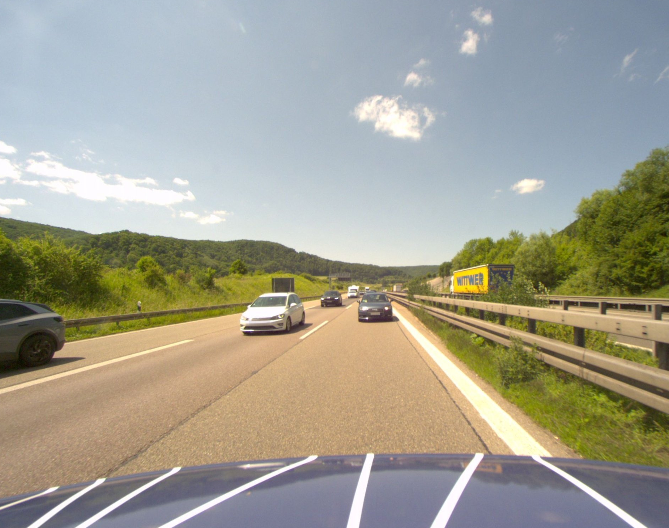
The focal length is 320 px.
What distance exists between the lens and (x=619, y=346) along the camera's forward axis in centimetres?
291

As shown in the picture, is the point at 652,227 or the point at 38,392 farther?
the point at 652,227

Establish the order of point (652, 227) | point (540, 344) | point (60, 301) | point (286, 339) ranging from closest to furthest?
point (540, 344) < point (286, 339) < point (60, 301) < point (652, 227)

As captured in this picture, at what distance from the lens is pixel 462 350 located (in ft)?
22.8

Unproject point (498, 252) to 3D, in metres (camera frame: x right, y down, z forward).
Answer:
(37.52, -2.49, 69.48)

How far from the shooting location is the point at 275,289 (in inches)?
2076

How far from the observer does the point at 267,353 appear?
8942 mm

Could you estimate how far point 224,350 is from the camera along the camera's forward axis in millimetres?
9933

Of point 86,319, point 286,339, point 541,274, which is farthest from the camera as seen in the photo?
point 541,274

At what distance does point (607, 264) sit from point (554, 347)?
35.4 metres

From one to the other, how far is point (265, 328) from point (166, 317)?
32.2 feet

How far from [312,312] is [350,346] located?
51.9 ft

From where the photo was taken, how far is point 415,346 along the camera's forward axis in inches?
347

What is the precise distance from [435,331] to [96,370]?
30.2 feet

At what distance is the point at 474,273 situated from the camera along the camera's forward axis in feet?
112

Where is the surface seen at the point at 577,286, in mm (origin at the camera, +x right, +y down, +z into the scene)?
(29334, 2679, 35462)

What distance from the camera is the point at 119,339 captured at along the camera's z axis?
13.9m

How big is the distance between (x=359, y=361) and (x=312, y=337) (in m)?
4.67

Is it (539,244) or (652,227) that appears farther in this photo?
(539,244)

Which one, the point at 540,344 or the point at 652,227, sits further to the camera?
the point at 652,227

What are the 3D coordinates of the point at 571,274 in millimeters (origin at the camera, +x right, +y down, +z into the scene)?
(31963, 1310, 39815)

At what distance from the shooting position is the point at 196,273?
34.5 metres

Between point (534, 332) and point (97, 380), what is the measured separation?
8606 mm
